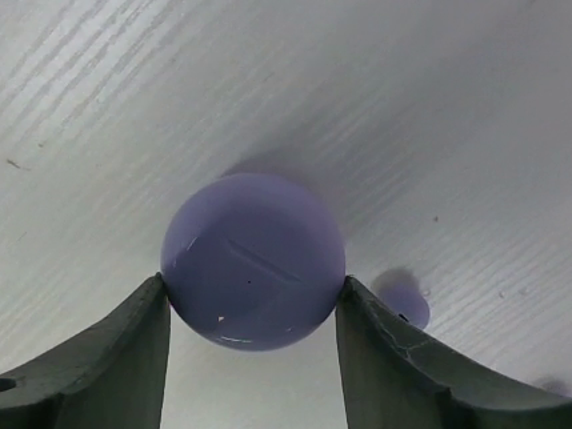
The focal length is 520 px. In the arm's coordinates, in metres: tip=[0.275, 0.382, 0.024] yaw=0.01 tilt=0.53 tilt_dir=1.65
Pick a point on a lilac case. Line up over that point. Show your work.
Lilac case: at (255, 259)
Where the gripper would land: (254, 286)
Gap right in the picture ≈ 0.001 m
Gap up in the picture ≈ 0.013 m
Picture right, in the arm's axes = (cos(yaw), sin(yaw)) = (cos(0.01), sin(0.01)) = (1.000, 0.010)
Picture up, in the arm's axes = (-sin(yaw), cos(yaw)) = (-0.010, 1.000)
Move = gap right × picture right + gap up × picture up = 0.001 × (1.000, 0.010) + 0.013 × (-0.010, 1.000) = (0.001, 0.013) m
New position = tip + move = (0.275, 0.382) + (0.001, 0.013) = (0.276, 0.395) m
Length of the move = √(0.001² + 0.013²) = 0.013 m
Lined up already (within 0.02 m)? 0.013 < 0.02, so yes
